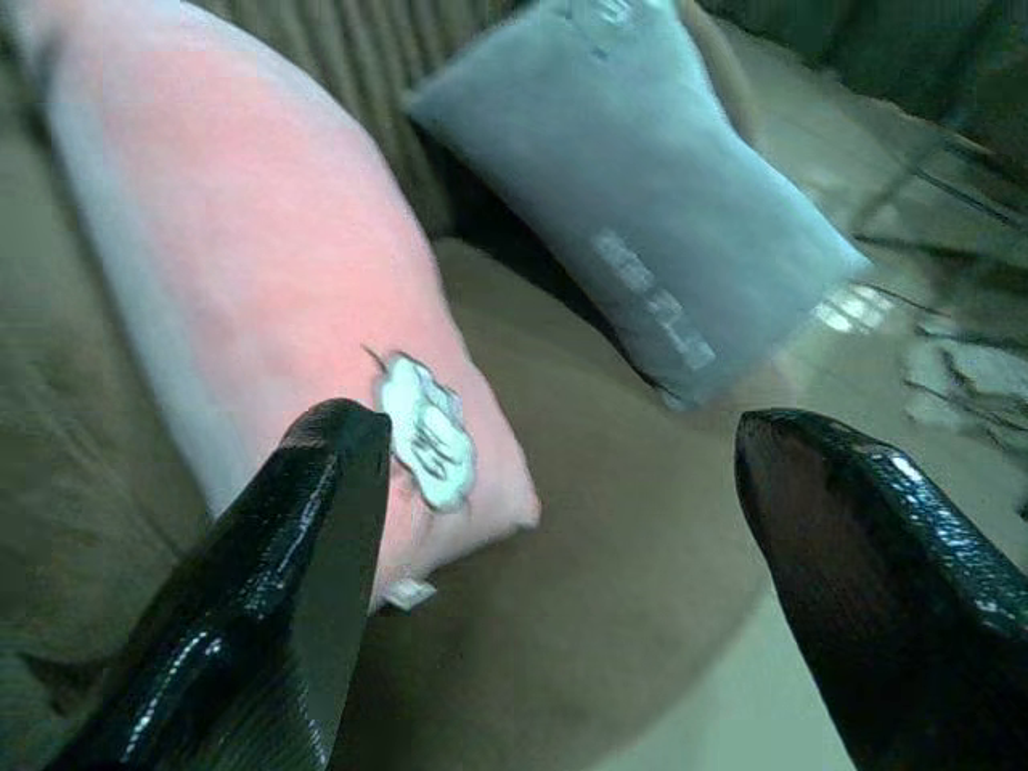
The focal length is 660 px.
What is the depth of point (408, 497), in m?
0.329
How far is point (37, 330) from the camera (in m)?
0.308
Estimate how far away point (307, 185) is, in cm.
36.8
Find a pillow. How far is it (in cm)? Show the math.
Position in the image: (583, 108)
Endpoints: (555, 255), (720, 107)
Span in pixels = √((720 - 555)² + (255 - 107)²) = 222 px
Real span ≈ 19.9 cm
Depth = focal length × real span / span in pixels = 660 × 19.9 / 222 = 59.2 cm
